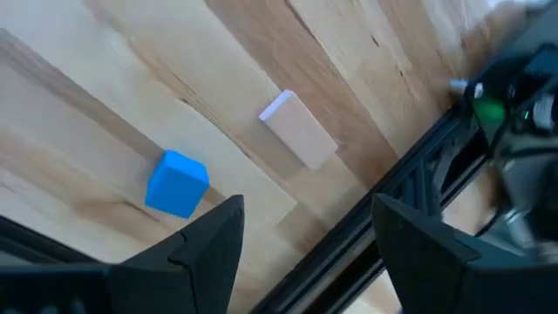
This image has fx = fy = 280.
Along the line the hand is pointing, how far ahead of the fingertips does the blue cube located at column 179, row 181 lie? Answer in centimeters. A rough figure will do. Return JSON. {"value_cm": 7}
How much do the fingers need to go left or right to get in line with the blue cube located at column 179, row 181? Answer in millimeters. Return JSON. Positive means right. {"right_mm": -76}
